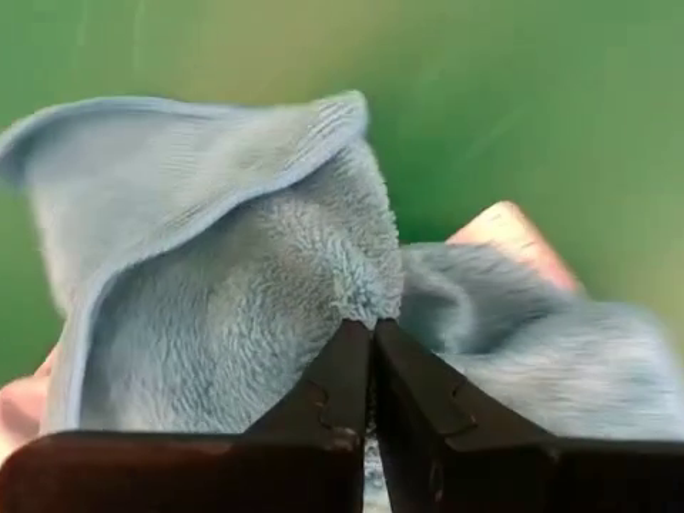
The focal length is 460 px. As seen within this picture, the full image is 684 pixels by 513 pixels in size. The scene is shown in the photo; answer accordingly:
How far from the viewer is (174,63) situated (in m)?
0.143

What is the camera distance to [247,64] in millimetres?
143

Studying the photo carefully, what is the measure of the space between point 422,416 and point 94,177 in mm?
126

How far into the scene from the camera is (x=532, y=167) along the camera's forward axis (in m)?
0.153

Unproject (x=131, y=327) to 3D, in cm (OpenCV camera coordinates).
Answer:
(-5.9, 2.0, 12.4)

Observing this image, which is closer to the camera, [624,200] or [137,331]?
[137,331]

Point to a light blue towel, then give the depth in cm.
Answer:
(224, 285), 12.3 cm

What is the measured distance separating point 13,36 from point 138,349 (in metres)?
0.108

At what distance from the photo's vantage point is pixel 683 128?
0.149 metres

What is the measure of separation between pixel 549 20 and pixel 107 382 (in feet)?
0.537

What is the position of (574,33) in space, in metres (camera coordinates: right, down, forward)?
(0.068, -0.066, 0.140)

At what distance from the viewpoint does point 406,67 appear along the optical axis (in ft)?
0.468

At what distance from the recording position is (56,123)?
0.141 metres

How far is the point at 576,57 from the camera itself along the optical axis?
142 millimetres

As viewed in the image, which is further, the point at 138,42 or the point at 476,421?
the point at 138,42

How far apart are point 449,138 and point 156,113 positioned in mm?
93

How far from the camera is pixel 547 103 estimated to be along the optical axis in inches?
5.77
